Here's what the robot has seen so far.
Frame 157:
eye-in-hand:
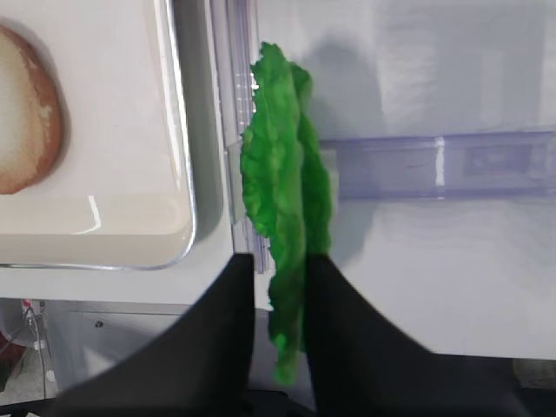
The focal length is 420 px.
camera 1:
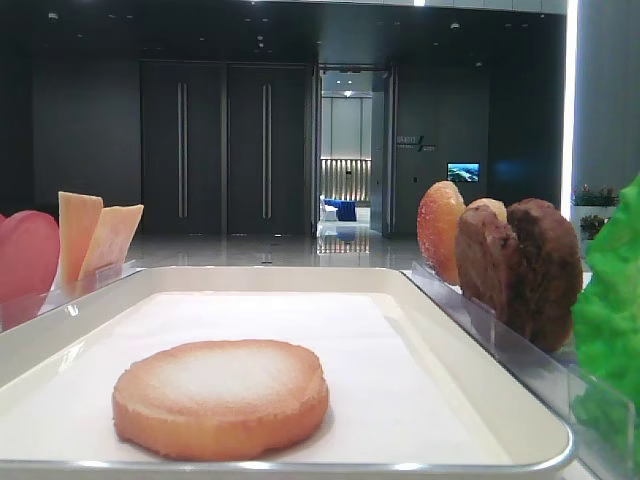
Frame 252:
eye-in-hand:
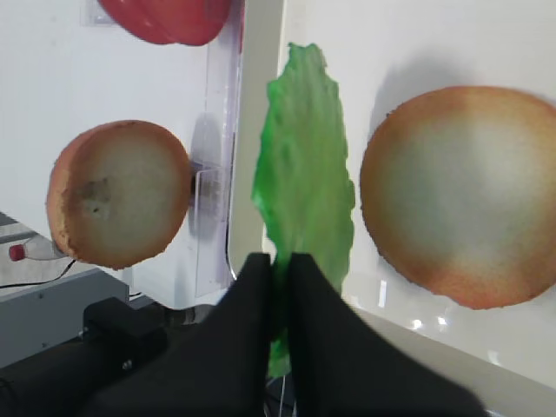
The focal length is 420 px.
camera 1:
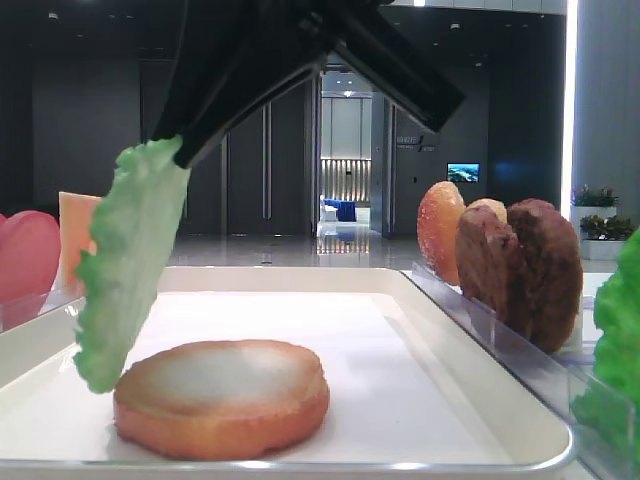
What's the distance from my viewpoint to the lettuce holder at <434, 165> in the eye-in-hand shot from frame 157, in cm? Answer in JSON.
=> {"result_cm": 22.0}
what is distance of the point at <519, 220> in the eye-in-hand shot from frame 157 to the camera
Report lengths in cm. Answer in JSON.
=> {"result_cm": 22.2}
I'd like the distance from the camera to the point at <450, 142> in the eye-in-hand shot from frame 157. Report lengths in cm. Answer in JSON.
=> {"result_cm": 21.5}
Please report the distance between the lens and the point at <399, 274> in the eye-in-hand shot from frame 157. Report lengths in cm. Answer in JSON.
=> {"result_cm": 24.2}
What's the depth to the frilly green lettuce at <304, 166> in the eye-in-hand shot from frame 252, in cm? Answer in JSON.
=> {"result_cm": 13.0}
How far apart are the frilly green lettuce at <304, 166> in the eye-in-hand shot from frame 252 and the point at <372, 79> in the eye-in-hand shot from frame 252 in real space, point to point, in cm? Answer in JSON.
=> {"result_cm": 11.2}
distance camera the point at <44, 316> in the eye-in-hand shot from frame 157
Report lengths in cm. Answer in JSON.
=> {"result_cm": 58.0}
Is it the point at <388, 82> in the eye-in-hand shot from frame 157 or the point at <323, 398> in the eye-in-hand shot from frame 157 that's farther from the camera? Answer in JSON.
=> {"result": "point at <388, 82> in the eye-in-hand shot from frame 157"}
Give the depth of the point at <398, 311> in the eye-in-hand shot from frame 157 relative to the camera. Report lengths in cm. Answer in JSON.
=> {"result_cm": 24.9}
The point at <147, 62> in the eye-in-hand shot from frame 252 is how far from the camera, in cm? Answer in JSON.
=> {"result_cm": 32.4}
